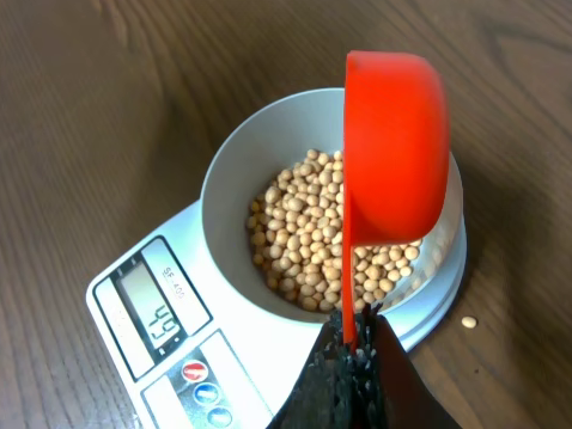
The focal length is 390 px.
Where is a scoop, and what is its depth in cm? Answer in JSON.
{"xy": [397, 117], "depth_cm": 9.8}
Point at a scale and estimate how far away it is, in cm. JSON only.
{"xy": [208, 355], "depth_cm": 21.2}
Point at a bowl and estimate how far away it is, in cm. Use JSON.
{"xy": [296, 126], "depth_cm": 21.1}
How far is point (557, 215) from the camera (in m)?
0.252
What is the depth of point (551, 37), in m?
0.315
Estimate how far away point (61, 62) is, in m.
0.345
